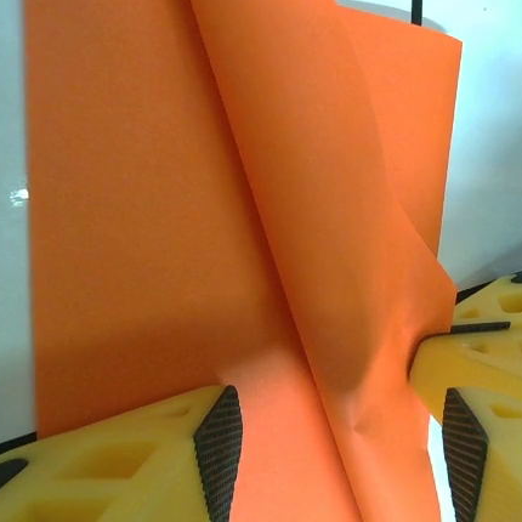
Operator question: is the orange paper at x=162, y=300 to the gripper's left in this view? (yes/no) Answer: yes
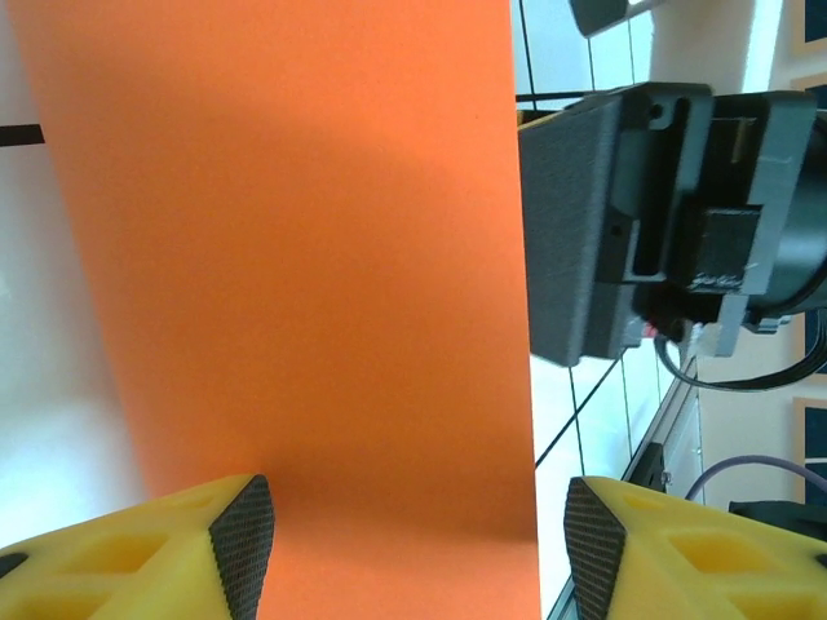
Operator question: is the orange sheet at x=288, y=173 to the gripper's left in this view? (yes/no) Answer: yes
